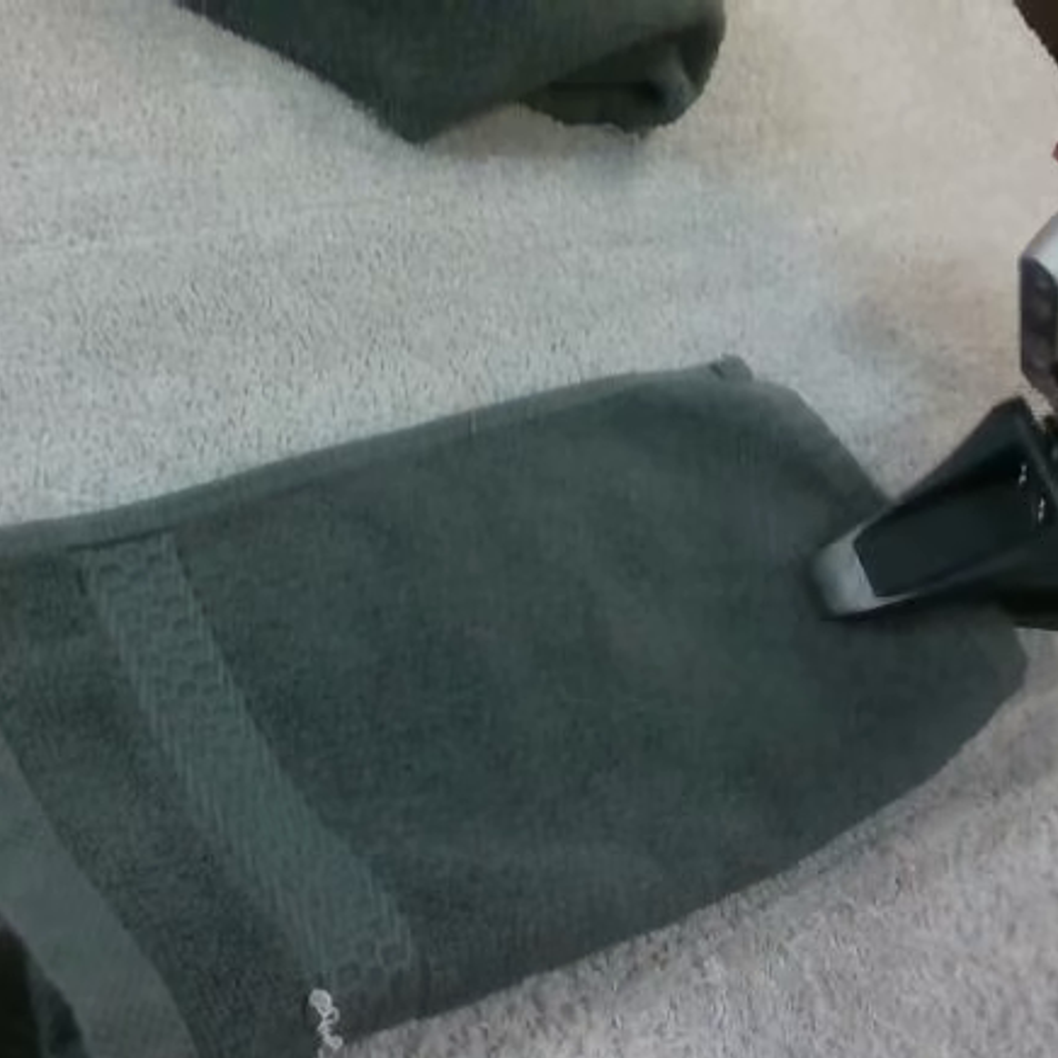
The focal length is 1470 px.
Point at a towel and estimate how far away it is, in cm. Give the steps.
Pixel: (438, 729)
Edges: (359, 443), (575, 958)
Size in the image = √((575 - 359)² + (958 - 443)²) = 558 px
Actual size ≈ 14.6 cm
Distance = focal length · actual size / size in the image = 1470 · 14.6 / 558 = 38.5 cm
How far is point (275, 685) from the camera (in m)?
0.35
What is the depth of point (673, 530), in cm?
42.9
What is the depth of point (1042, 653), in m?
0.48
